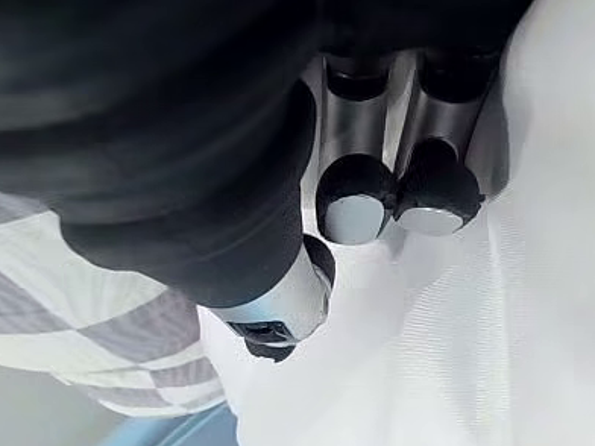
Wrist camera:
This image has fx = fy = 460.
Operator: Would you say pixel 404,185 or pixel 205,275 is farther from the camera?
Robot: pixel 404,185
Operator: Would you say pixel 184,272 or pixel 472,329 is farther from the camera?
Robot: pixel 472,329
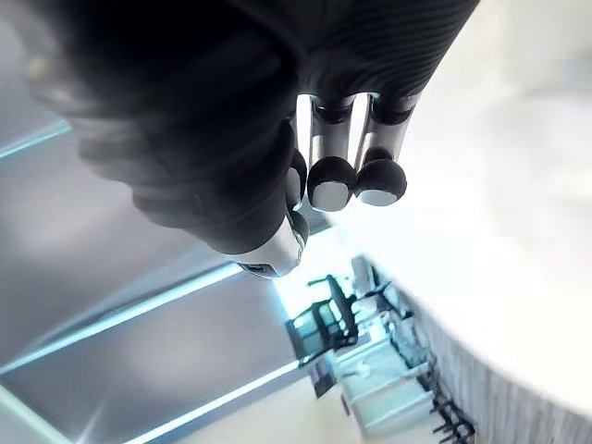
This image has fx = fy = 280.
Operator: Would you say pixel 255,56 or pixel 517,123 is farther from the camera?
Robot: pixel 517,123
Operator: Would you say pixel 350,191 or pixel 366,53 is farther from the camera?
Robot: pixel 350,191
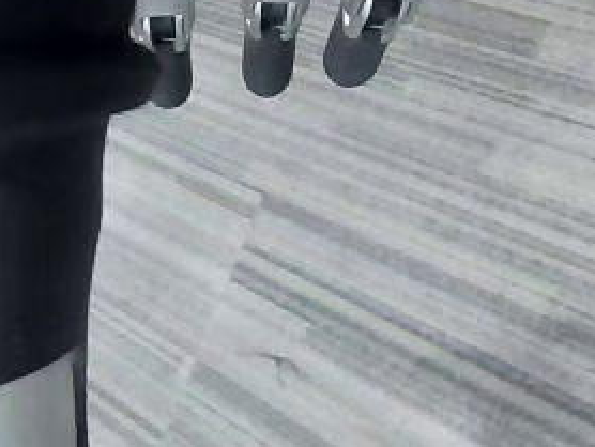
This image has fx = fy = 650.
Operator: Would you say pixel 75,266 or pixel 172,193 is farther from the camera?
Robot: pixel 172,193
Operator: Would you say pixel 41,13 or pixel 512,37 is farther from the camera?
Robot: pixel 512,37
